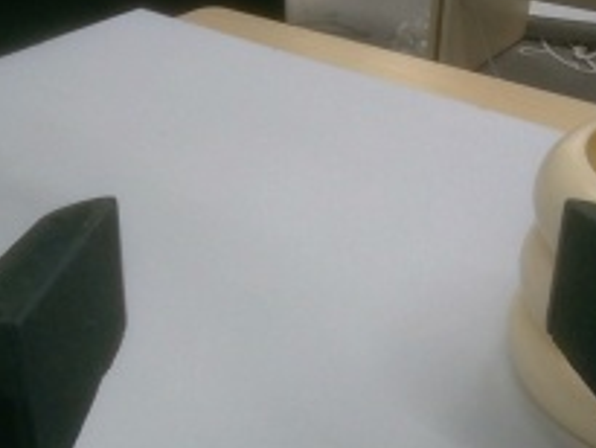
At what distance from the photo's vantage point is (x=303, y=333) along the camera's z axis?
29.1 cm

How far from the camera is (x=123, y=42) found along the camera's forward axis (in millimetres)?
568

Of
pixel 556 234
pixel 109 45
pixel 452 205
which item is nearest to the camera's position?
pixel 556 234

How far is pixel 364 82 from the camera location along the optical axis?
19.25 inches

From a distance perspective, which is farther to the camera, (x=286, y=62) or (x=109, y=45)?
(x=109, y=45)

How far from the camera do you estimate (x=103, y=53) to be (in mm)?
549

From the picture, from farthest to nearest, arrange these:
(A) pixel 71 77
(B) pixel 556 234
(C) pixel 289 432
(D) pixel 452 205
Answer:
1. (A) pixel 71 77
2. (D) pixel 452 205
3. (C) pixel 289 432
4. (B) pixel 556 234

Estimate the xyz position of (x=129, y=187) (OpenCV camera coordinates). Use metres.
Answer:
(-0.104, -0.023, 0.385)

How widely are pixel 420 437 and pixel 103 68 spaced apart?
408 mm

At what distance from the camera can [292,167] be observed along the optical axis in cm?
39.7

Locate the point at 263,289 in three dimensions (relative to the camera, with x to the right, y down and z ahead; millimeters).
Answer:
(-17, 32, 313)

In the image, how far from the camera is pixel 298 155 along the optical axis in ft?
1.342

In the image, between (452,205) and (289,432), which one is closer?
(289,432)

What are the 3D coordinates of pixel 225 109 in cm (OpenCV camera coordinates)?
(-5.4, -8.5, 46.2)

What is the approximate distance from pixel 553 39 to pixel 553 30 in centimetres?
2.9

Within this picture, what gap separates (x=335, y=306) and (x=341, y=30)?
2.053m

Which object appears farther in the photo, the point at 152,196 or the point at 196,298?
the point at 152,196

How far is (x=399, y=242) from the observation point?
337 mm

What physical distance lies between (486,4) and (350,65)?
1.458m

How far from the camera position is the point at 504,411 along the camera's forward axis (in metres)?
0.255

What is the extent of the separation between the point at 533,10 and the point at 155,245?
209.4 cm

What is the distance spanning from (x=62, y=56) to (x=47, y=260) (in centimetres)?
52.8

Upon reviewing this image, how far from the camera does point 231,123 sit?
1.456 feet
